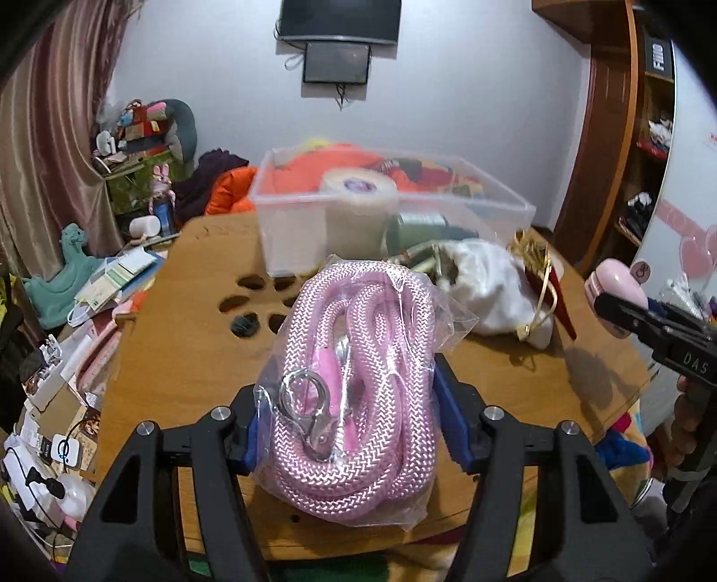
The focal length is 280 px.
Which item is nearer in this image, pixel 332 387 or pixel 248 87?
pixel 332 387

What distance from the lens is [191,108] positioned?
129.5cm

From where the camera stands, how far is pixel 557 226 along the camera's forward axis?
203.2cm

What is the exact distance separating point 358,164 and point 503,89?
78.84 inches

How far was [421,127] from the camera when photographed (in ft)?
5.300

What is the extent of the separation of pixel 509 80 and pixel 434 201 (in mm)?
2138

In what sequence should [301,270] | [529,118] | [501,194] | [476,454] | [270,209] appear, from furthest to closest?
[529,118] → [501,194] → [301,270] → [270,209] → [476,454]

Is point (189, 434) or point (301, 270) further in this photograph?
point (301, 270)

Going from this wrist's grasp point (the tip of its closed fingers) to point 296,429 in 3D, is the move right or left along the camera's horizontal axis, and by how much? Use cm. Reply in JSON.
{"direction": "left", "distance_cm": 2.1}

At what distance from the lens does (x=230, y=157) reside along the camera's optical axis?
3.167 ft

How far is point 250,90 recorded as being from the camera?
1.327 meters

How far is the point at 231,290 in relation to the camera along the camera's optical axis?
0.210 meters

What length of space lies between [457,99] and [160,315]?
2045 millimetres

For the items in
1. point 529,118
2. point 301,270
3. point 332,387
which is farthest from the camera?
point 529,118

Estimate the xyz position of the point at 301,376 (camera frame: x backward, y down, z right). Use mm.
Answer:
(-97, 32, -21)

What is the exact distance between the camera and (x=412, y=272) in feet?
0.440

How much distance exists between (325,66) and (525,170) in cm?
173.1

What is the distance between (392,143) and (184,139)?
1.397 m

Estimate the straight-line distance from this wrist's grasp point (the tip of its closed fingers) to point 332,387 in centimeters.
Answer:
3.5

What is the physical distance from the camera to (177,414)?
0.408 ft

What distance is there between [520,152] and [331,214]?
2.273 meters

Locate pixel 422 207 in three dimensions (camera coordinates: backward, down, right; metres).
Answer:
(-0.205, -0.064, 0.050)

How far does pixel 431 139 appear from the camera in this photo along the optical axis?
167.9 cm

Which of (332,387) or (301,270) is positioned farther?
(301,270)

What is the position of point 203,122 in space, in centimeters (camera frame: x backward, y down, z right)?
(-138.3, -112.0, -104.7)

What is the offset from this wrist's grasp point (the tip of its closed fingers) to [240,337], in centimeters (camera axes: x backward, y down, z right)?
(-4.6, -0.2, -8.1)

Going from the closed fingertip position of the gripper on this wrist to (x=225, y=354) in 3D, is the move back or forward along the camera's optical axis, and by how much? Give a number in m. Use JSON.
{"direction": "forward", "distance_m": 0.033}
